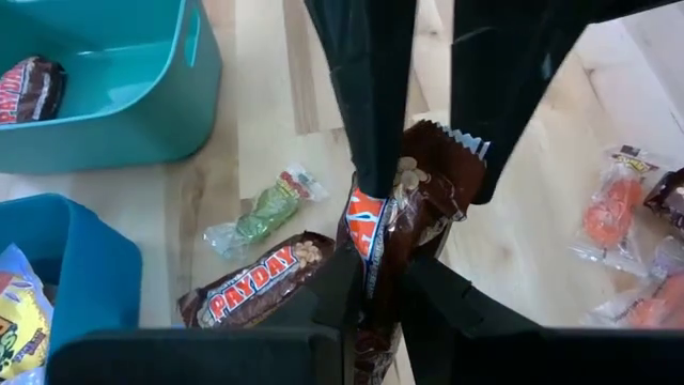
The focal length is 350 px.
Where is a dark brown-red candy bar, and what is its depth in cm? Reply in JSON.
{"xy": [236, 301], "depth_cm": 19.2}
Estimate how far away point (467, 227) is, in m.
0.219
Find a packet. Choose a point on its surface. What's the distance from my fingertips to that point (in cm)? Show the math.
Where the fingertips would meet: pixel (377, 256), depth ≈ 11.0 cm
Packet: pixel (295, 188), depth ≈ 23.3 cm
Ahead = object depth - fingertip depth = 23.3 - 11.0 = 12.3 cm
Right of the fingertips ≈ -4.3 cm
Down from the fingertips ≈ -2.4 cm
Straight-line distance = sqrt(ahead^2 + right^2 + down^2) = sqrt(12.3^2 + (-4.3)^2 + (-2.4)^2) = 13.2 cm
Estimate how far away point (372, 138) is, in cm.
8.2
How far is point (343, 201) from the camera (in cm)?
23.4
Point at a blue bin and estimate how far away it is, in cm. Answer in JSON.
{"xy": [134, 47], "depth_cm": 29.9}
